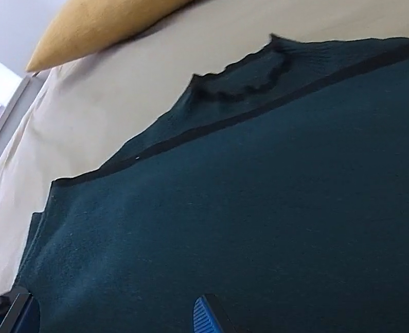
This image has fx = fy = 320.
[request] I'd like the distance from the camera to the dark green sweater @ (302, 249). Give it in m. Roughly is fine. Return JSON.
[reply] {"result_m": 0.18}
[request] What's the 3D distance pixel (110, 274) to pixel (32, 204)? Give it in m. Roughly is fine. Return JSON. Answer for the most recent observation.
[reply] {"result_m": 0.24}
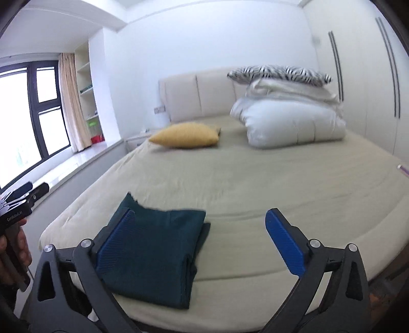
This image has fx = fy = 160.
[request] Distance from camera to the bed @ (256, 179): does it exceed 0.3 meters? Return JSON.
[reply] {"result": true}
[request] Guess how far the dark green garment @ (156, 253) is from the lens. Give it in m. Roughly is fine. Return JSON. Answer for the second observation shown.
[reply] {"result_m": 0.30}
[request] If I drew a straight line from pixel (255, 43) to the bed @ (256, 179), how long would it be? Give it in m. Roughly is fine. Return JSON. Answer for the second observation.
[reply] {"result_m": 2.04}
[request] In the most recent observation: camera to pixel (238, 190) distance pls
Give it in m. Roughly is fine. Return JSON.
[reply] {"result_m": 0.53}
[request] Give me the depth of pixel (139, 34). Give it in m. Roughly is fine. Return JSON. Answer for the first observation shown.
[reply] {"result_m": 0.56}
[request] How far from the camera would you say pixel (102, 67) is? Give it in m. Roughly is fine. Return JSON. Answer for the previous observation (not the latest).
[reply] {"result_m": 0.57}
